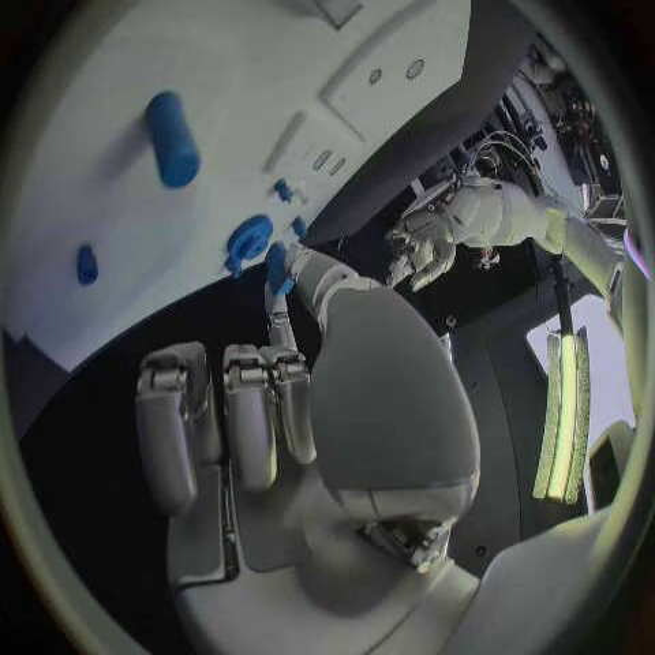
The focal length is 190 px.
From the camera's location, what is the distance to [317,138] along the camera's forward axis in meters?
0.131

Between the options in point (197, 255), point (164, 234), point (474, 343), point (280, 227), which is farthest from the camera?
point (474, 343)

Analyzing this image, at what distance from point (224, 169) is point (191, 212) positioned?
3.8 centimetres

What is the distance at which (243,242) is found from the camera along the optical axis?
19.8 cm

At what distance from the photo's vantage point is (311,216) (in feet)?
0.969

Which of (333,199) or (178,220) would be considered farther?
(333,199)

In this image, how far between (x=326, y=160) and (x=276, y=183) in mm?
58

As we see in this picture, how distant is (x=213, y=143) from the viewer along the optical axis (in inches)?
3.23

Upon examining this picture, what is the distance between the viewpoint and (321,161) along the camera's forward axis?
16.5cm

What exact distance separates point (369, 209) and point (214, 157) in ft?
1.639

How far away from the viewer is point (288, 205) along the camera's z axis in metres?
0.217

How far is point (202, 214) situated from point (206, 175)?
0.120 feet

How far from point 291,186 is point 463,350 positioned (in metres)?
2.776

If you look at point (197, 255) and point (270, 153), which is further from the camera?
point (197, 255)

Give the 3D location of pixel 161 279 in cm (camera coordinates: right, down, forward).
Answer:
(-16.2, -3.8, 14.2)

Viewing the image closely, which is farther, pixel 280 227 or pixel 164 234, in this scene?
pixel 280 227

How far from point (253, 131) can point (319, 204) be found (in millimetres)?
192

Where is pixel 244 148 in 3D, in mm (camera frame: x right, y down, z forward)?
(-56, -103, 103)

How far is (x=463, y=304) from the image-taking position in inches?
87.17

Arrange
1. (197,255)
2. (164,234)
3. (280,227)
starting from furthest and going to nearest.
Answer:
1. (280,227)
2. (197,255)
3. (164,234)

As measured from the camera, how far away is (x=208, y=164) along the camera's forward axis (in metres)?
0.092

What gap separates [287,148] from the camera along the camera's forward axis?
0.398ft

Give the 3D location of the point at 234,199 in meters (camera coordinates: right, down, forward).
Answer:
(-0.080, -0.092, 0.142)
